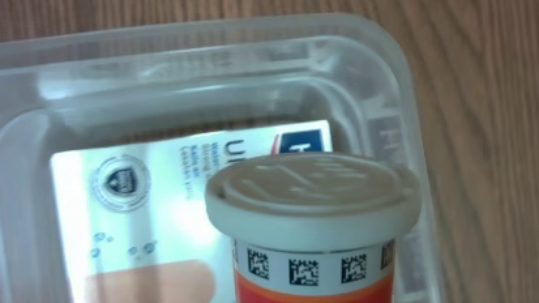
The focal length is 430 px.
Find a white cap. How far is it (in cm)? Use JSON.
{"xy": [311, 201], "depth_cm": 6.9}
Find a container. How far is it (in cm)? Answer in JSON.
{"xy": [209, 85], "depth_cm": 20.3}
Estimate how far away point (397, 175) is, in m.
0.080
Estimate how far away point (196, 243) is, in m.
0.164
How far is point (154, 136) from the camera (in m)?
0.199
